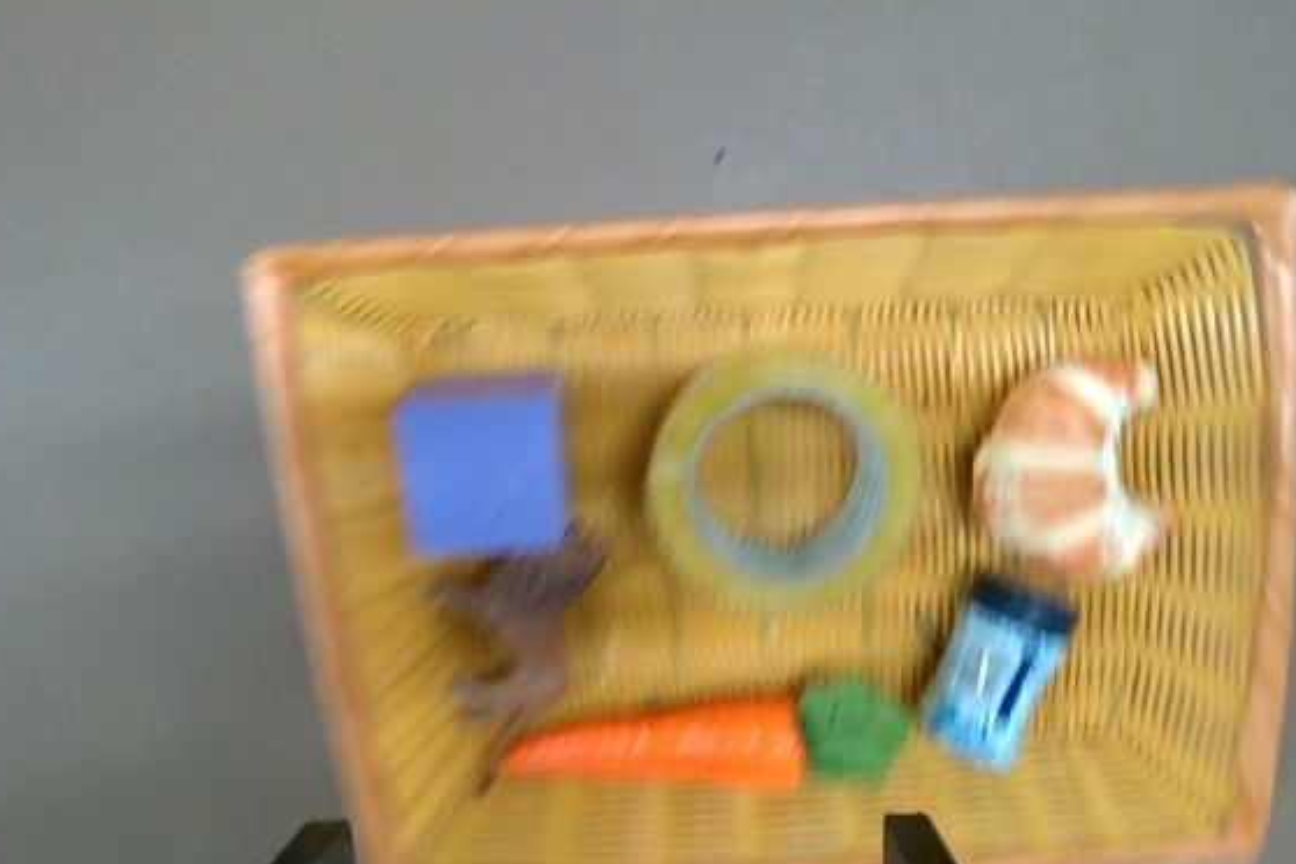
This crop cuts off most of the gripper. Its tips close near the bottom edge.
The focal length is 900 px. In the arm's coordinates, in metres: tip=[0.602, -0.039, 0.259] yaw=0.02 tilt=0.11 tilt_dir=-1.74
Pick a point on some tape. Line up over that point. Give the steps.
Tape: at (786, 481)
Going straight down, the gripper lands at: (661, 526)
Error right in the picture ~ 0.056 m
Error up in the picture ~ 0.011 m
Picture right, in the arm's axes = (cos(yaw), sin(yaw)) = (cos(0.02), sin(0.02)) = (1.000, 0.020)
Picture up, in the arm's axes = (-sin(yaw), cos(yaw)) = (-0.020, 1.000)
Move = error right * picture right + error up * picture up = 0.056 * (1.000, 0.020) + 0.011 * (-0.020, 1.000) = (0.056, 0.012) m
Target = tip + move = (0.602, -0.039) + (0.056, 0.012) = (0.658, -0.027) m
Length of the move = sqrt(0.056**2 + 0.012**2) = 0.057 m
Lined up before the move (within 0.02 m)? 0.057 >= 0.02, so no
